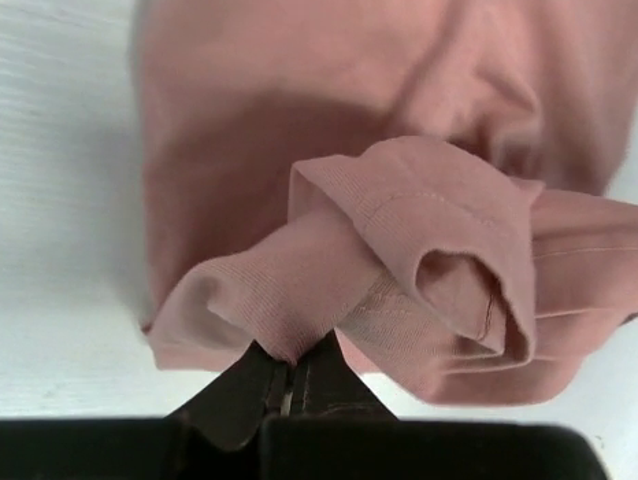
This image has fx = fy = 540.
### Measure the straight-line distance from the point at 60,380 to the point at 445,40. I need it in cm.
22.3 cm.

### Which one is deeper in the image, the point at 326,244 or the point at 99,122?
The point at 99,122.

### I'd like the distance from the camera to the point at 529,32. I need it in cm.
22.0 cm.

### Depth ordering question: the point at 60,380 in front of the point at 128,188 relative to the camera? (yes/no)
No.

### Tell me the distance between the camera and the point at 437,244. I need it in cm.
11.7 cm.

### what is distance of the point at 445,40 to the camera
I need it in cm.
20.5 cm.

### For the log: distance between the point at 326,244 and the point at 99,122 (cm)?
10.9 cm.

